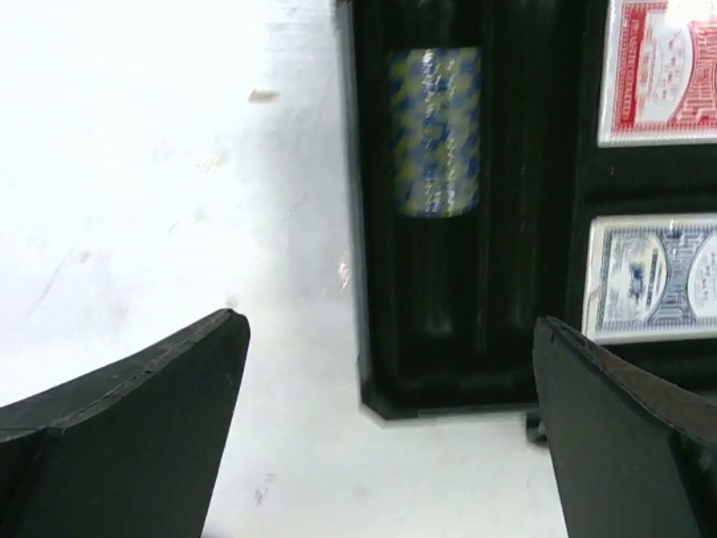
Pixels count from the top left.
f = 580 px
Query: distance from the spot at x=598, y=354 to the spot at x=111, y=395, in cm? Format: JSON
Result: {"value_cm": 8.7}
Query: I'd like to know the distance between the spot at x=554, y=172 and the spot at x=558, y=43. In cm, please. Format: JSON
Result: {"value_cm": 5.6}
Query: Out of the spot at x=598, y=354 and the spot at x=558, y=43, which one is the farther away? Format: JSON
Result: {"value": "spot at x=558, y=43"}
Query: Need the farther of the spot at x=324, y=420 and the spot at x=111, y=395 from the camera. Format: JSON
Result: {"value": "spot at x=324, y=420"}
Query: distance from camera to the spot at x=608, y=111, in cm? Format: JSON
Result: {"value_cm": 24.1}
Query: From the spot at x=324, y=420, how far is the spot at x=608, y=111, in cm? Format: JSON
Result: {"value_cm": 22.5}
